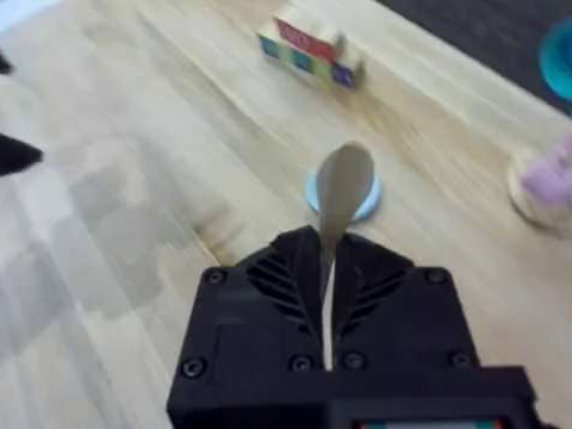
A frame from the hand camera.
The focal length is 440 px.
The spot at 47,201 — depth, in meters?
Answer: Around 0.54 m.
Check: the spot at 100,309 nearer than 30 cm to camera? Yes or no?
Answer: No.
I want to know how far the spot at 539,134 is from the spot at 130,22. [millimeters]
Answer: Around 618 mm.
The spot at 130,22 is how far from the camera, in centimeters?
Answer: Around 71 cm.
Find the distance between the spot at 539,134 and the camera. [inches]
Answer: Around 18 in.
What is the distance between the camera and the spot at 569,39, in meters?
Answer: Around 0.31 m.
